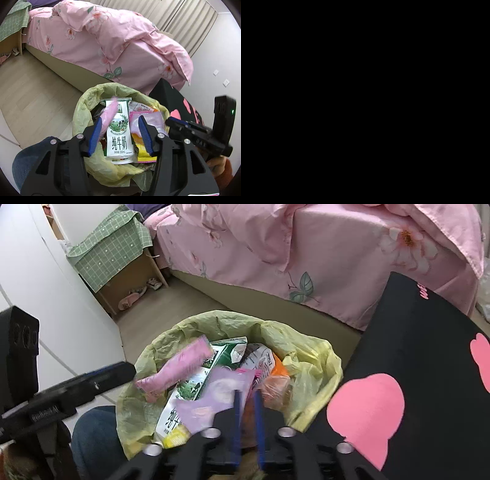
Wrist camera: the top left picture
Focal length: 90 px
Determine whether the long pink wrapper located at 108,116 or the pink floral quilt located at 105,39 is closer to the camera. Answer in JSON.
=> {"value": "long pink wrapper"}
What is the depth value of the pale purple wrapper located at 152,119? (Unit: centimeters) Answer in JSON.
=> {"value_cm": 20.3}
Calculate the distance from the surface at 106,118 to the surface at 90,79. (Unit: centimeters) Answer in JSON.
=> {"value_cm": 48.6}
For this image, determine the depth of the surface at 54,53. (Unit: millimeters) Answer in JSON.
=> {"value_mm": 554}
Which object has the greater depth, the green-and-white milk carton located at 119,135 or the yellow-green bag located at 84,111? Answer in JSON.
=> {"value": "green-and-white milk carton"}
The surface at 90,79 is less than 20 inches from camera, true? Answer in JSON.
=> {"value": false}
